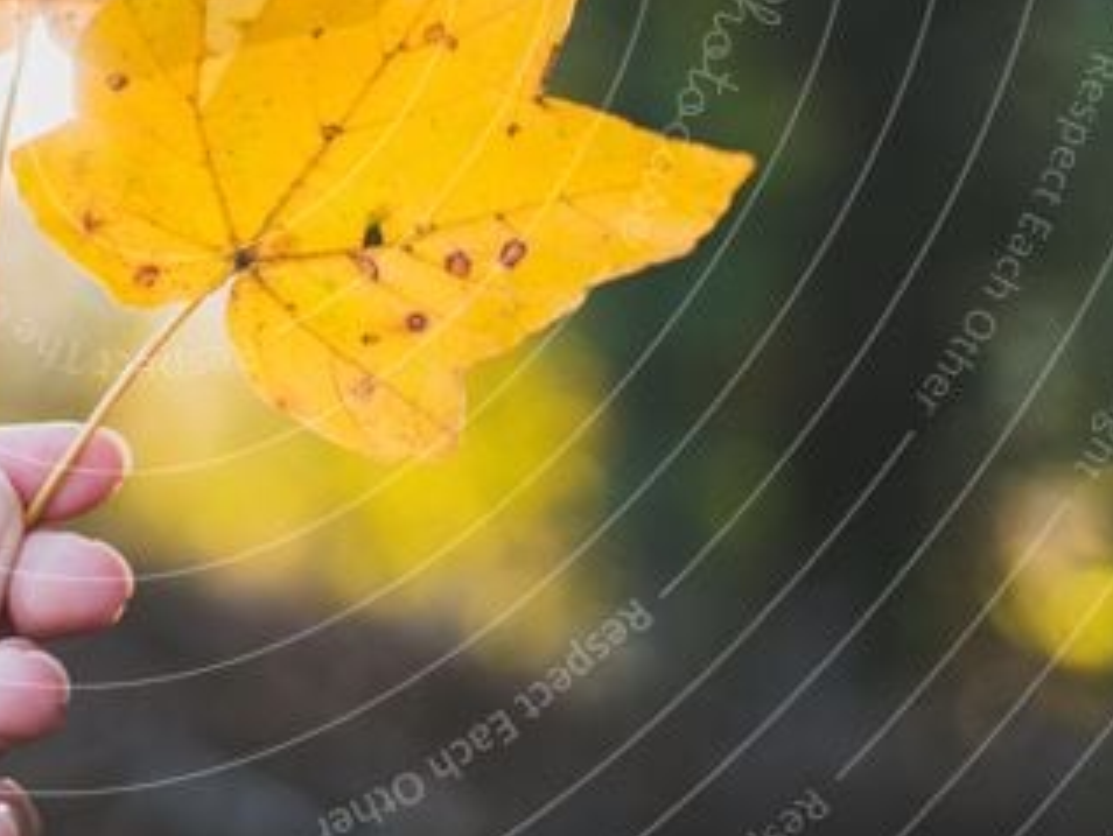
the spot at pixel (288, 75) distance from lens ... 52.3 cm.
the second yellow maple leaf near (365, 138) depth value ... 53.3 cm.
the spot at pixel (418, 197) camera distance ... 53.7 cm.
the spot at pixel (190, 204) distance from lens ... 53.8 cm.
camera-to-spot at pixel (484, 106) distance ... 52.9 cm.
